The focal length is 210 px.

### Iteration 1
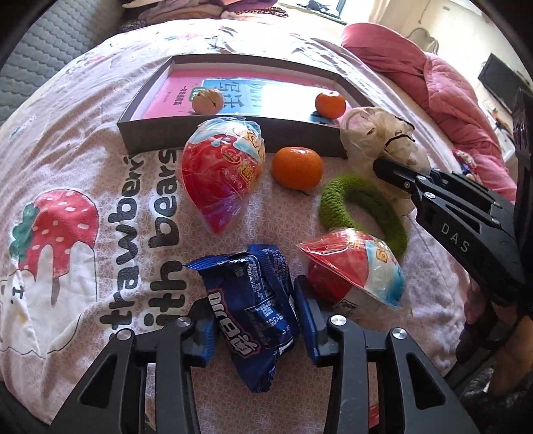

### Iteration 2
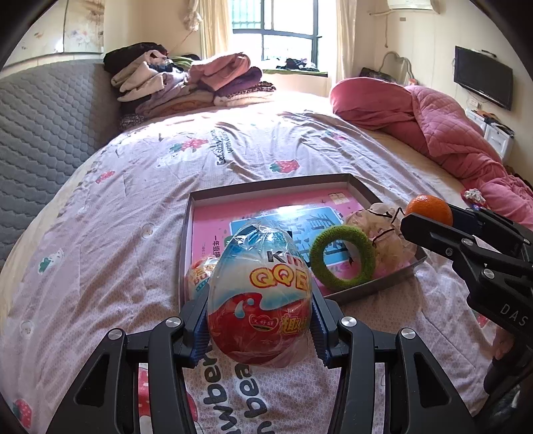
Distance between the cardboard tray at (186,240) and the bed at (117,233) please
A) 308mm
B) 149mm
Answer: B
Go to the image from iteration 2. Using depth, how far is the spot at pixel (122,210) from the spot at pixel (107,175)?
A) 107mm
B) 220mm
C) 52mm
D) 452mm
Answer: B
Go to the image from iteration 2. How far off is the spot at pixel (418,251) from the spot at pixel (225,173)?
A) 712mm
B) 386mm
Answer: B
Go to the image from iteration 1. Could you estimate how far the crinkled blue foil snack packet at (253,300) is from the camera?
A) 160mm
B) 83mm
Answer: B
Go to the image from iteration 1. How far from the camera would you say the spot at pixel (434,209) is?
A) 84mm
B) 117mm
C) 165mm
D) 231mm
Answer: A
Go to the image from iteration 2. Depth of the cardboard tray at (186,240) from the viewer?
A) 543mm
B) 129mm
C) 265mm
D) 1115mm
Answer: C
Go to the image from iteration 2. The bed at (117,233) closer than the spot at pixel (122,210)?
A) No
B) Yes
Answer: B
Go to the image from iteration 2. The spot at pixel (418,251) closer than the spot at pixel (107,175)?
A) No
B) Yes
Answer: B
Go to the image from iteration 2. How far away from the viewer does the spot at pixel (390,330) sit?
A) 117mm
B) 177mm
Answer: B
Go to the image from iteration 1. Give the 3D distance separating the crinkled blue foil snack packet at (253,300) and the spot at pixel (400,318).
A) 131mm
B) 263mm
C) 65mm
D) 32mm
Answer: A
